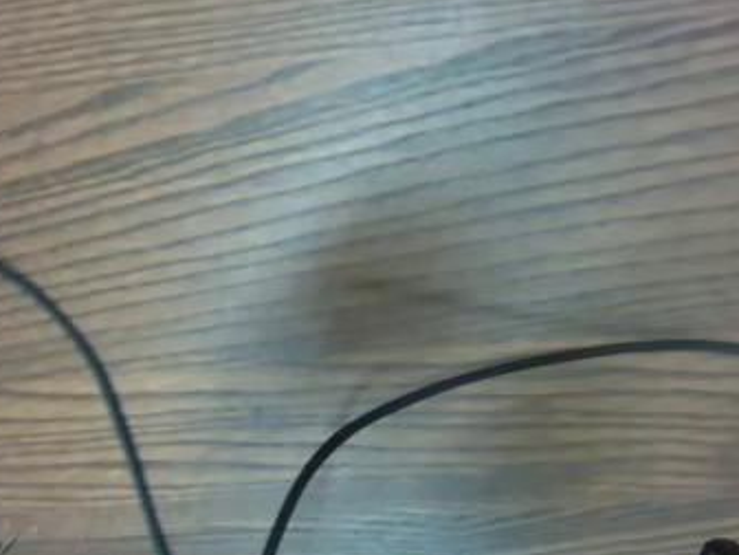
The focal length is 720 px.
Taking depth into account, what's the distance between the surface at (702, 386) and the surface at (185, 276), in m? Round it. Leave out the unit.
0.22
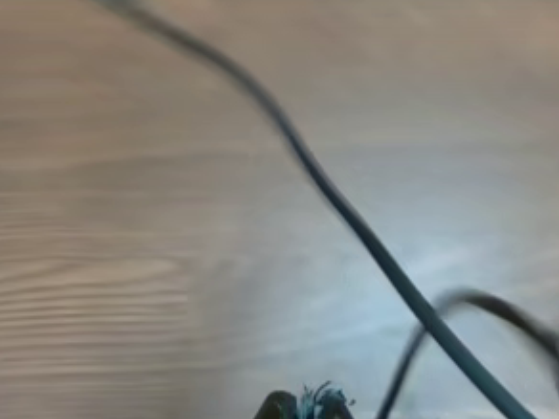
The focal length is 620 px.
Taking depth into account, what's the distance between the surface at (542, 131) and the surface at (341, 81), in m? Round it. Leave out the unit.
0.18
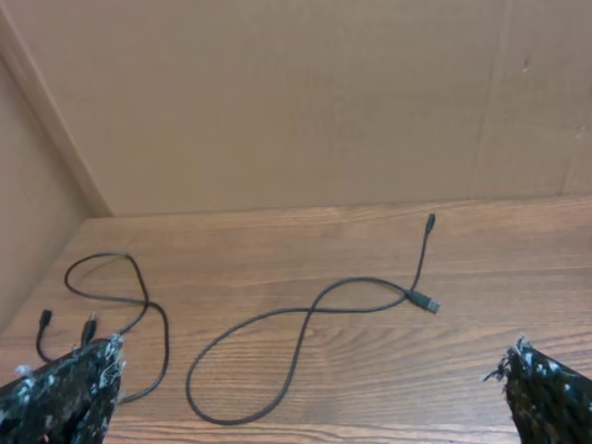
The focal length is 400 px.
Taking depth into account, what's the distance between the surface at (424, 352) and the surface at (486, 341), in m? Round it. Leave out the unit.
0.08
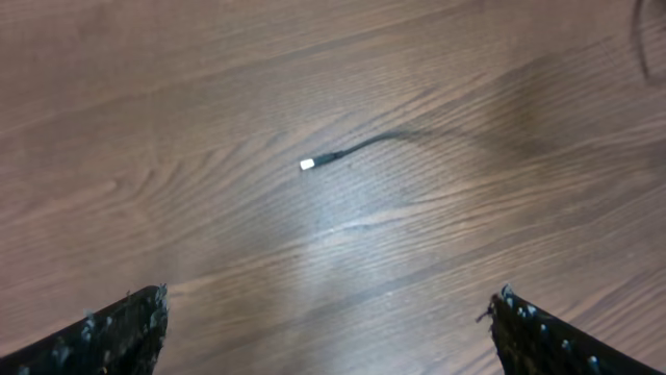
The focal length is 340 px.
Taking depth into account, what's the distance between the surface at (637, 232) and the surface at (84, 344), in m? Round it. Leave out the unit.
0.52
